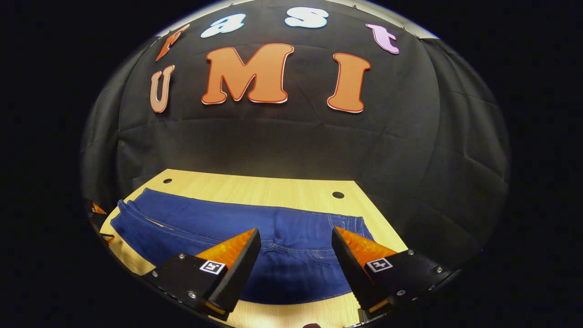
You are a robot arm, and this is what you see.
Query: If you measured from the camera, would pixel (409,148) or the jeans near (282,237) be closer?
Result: jeans near (282,237)
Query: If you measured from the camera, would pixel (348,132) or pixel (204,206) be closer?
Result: pixel (204,206)
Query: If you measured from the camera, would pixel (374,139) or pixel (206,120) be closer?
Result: pixel (206,120)
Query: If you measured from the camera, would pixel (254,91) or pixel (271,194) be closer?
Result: pixel (254,91)
